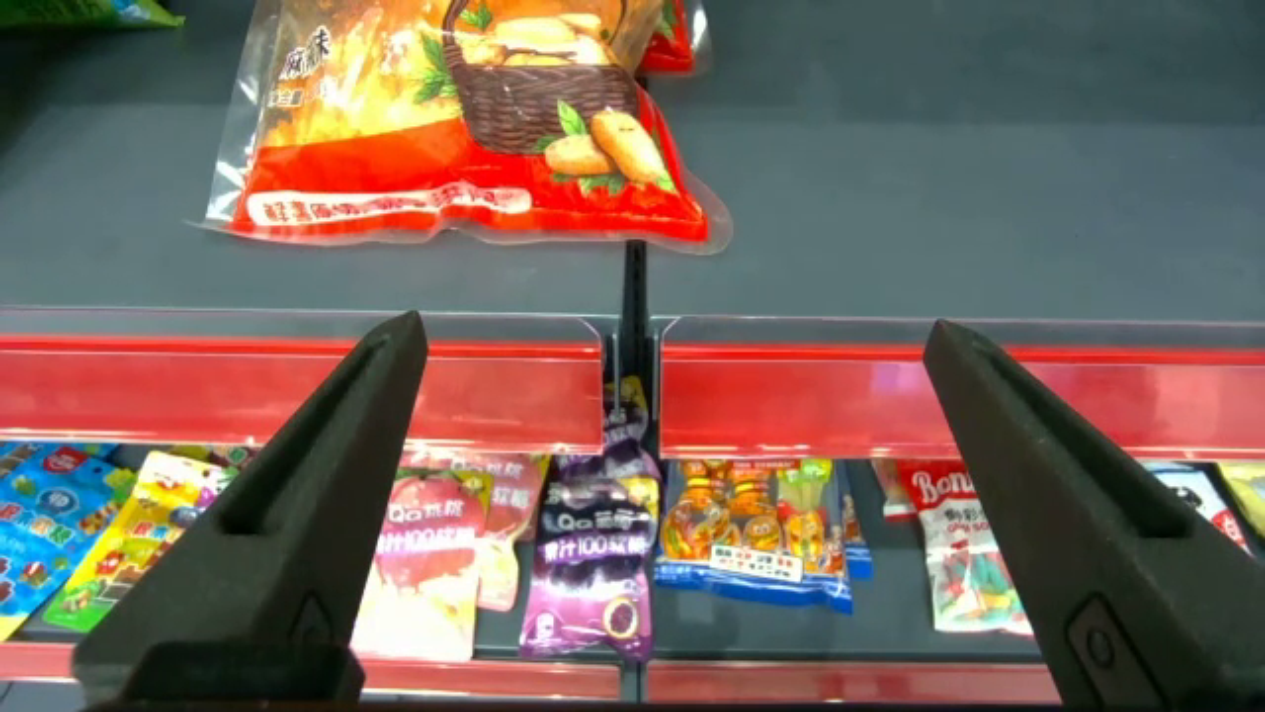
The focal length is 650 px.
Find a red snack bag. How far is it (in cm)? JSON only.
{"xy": [455, 111], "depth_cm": 19.8}
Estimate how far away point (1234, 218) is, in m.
0.221
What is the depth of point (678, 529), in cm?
50.5
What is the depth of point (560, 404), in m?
0.197
